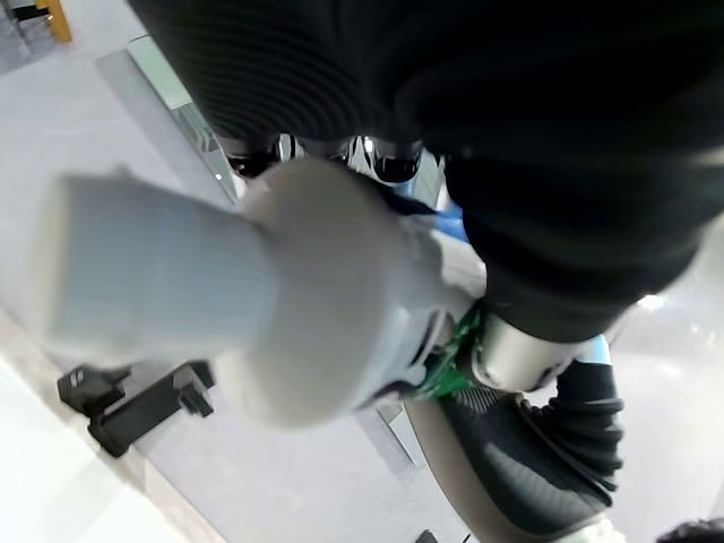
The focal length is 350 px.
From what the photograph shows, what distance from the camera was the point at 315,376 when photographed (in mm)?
81

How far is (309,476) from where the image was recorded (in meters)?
0.585

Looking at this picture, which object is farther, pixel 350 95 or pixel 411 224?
pixel 411 224

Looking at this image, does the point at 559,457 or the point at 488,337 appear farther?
the point at 559,457

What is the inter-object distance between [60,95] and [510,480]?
24.12 inches

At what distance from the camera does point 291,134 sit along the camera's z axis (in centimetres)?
8.7

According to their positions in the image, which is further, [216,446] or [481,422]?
[216,446]

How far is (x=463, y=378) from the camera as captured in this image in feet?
0.426

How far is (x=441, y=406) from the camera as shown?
164 millimetres

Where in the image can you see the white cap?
(157, 282)

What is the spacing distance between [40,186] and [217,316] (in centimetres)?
52.3

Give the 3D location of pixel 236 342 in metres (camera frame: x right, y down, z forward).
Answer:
(-0.028, 0.011, 0.076)

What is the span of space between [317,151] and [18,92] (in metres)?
0.549

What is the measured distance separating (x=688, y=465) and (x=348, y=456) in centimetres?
91.5

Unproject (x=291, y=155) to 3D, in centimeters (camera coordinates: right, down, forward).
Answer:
(-2.1, -3.7, 9.4)

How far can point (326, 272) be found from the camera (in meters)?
0.080

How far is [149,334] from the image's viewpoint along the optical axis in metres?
0.063

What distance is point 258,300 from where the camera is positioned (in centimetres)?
7.5
